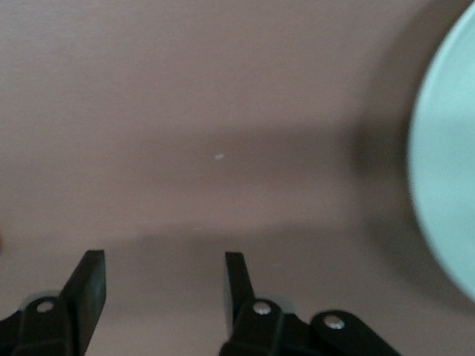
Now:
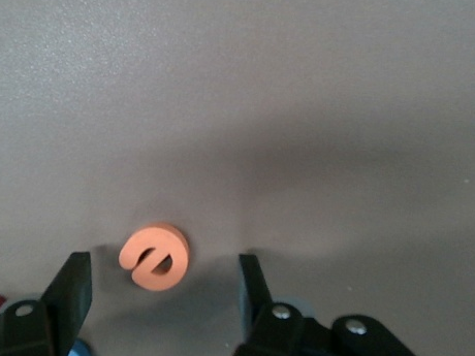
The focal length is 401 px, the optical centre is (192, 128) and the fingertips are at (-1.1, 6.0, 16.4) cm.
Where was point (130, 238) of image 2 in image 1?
out of view
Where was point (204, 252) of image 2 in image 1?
[9, 240]
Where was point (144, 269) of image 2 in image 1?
out of view
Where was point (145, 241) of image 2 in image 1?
out of view
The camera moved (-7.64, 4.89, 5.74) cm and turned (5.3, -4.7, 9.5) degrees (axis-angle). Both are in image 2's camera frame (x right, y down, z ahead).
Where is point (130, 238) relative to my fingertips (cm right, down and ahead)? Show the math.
In image 1: out of view, so can't triangulate
Depth: about 15.8 cm
Right of the camera = (x - centre x) * depth / focal length = (130 - 192) * 15.8 / 401 = -2.4 cm
Down from the camera = (y - centre y) * depth / focal length = (238 - 128) * 15.8 / 401 = 4.3 cm
From the fingertips = (right, down, depth) - fingertips = (-2.4, 4.3, 15.8) - (-1.1, 6.0, 16.4) = (-1.3, -1.7, -0.6) cm
Would closing now pinch that exact spot? maybe
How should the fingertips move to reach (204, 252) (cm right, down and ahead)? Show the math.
In image 1: (9, 240)
Lens distortion: small
Corrected for the turn = (9, 240) rotated by (-5.3, 4.7, -9.5) degrees = (66, 303)
Disparity in x = 66 - 204 = -138 px
Pixels from centre = 66 - 192 = -126 px
Depth = (focal length * move right - pixels from centre * move ahead) / disparity = (401 * (-7.64) - (-126) * 5.74) / (-138) = (-3063.64 - (-723.24)) / (-138) = -2340.4 / (-138) = 17.0 cm
Right of the camera = (x - centre x) * depth / focal length = (204 - 192) * 17.0 / 401 = 0.5 cm
Down from the camera = (y - centre y) * depth / focal length = (252 - 128) * 17.0 / 401 = 5.3 cm
From the fingertips = (right, down, depth) - fingertips = (0.5, 5.3, 17.0) - (-1.1, 6.0, 16.4) = (1.6, -0.7, 0.6) cm
Would closing now pinch that exact spot? maybe
